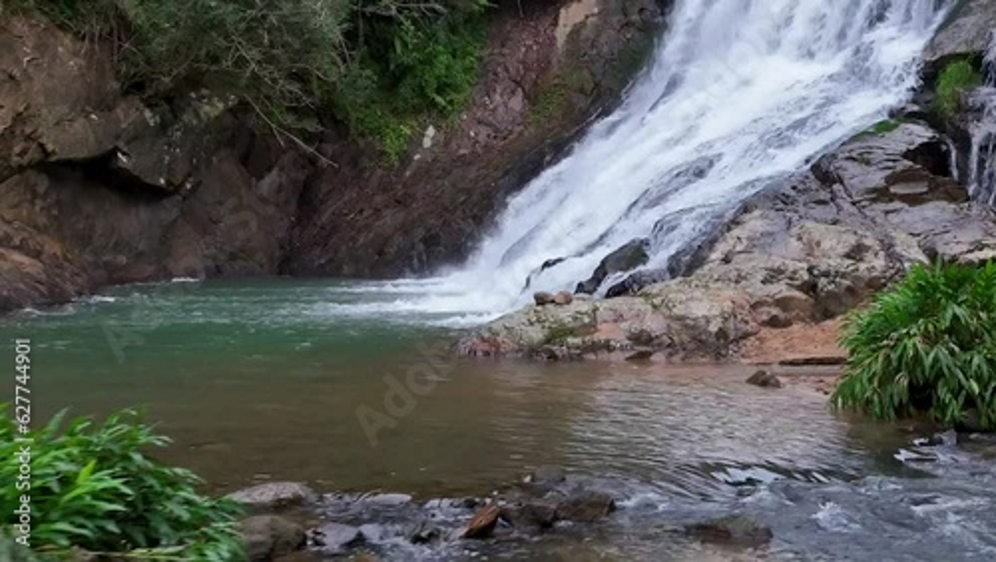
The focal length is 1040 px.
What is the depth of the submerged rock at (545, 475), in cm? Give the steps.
Edges: (524, 477), (566, 477)
Real size ≈ 29.2 cm
Size in the image = 566 - 524 = 42 px
Depth = focal length · real size / size in the image = 1040 · 29.2 / 42 = 723.0 cm
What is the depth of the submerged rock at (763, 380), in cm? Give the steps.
Edges: (745, 380), (781, 383)
Real size ≈ 38.9 cm
Size in the image = √((781 - 745)² + (383 - 380)²) = 36 px
Depth = focal length · real size / size in the image = 1040 · 38.9 / 36 = 1123.8 cm
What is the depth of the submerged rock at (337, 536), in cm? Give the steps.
Edges: (312, 543), (359, 528)
Real size ≈ 29.0 cm
Size in the image = √((359 - 312)² + (543 - 528)²) = 49 px
Depth = focal length · real size / size in the image = 1040 · 29.0 / 49 = 615.5 cm
